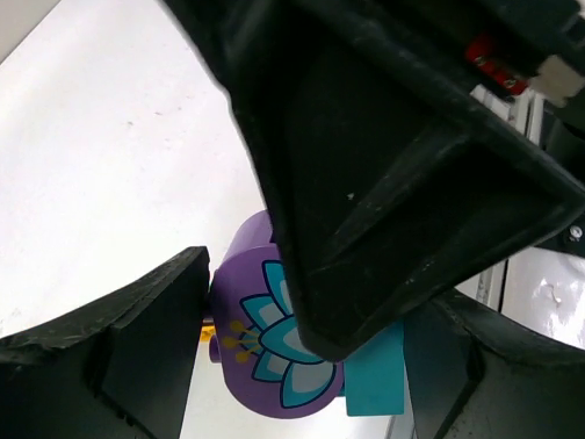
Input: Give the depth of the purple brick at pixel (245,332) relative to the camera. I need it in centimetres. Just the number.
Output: 13.8
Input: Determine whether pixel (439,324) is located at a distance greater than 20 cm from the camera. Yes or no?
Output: no
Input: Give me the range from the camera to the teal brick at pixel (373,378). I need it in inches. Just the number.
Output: 5.4
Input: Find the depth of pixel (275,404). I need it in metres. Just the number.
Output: 0.143
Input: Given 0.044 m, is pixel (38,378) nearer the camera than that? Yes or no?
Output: no
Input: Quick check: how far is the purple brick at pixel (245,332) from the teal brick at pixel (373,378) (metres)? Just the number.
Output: 0.041
